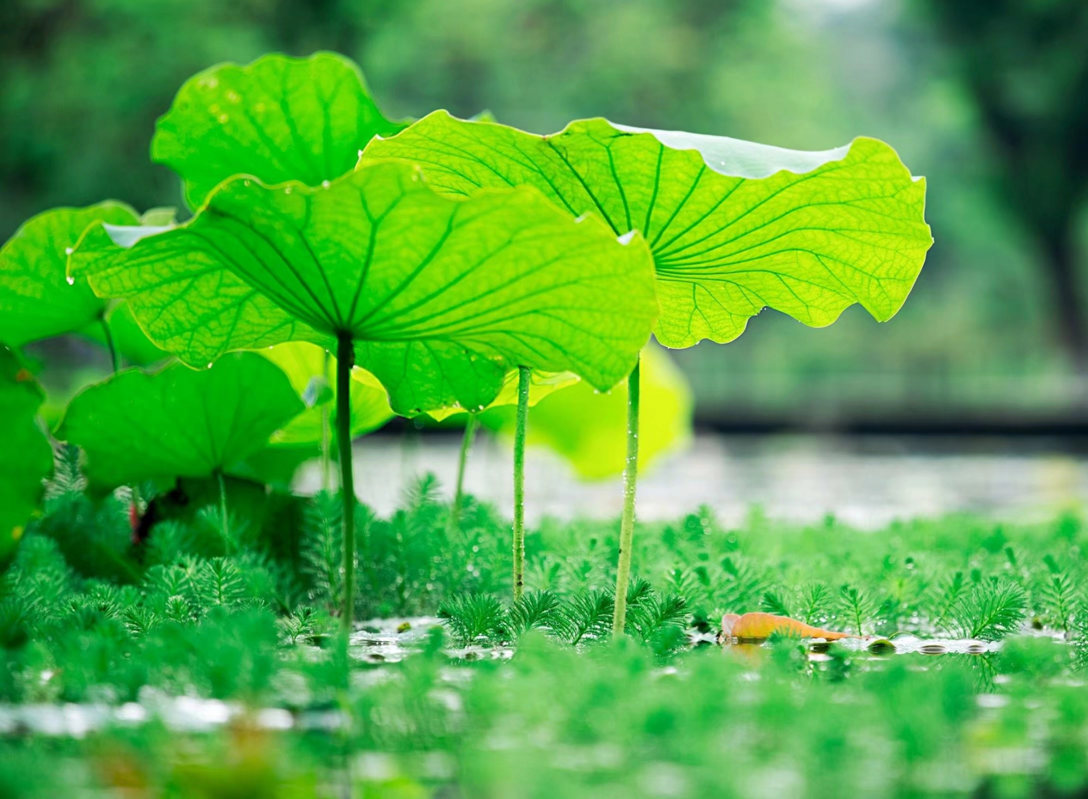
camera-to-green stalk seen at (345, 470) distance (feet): 3.5
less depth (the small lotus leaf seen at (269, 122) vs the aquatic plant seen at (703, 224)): aquatic plant
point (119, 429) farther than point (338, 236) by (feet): 1.0
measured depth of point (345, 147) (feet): 4.9
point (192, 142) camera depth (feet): 4.7
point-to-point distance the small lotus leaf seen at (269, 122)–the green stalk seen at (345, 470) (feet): 1.7
